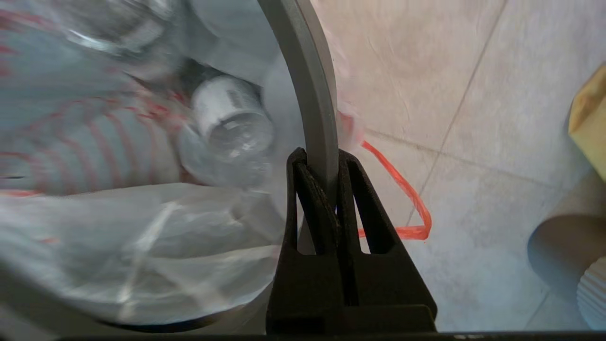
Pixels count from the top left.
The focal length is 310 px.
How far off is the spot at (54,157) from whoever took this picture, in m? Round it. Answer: 0.20m, roughly.
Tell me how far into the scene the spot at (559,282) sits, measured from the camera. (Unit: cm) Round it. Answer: About 45cm.
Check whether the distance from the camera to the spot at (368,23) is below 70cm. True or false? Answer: True
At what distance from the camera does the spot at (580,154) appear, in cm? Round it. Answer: That's 46cm.
